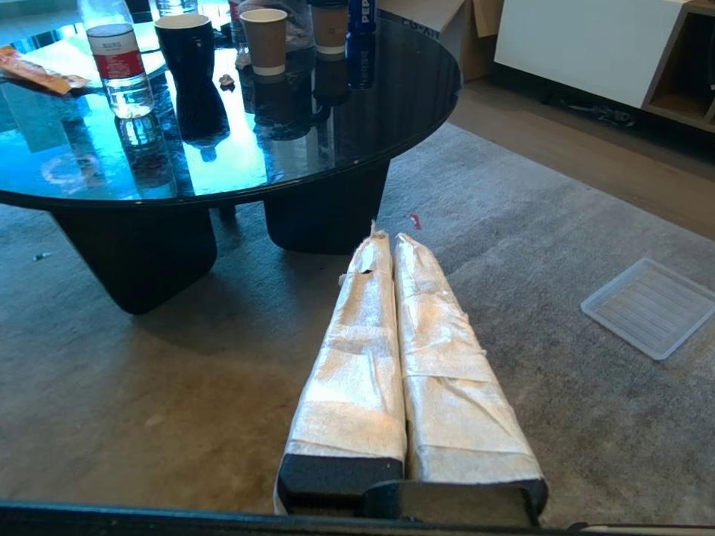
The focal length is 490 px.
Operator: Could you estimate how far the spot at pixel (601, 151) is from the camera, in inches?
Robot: 62.8 inches
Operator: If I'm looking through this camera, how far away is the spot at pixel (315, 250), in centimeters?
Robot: 116.3 centimeters
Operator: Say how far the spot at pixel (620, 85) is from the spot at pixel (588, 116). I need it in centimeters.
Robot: 21.3 centimeters
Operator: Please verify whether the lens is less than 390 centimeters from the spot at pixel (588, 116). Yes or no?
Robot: yes
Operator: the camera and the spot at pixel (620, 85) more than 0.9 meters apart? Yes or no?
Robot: yes
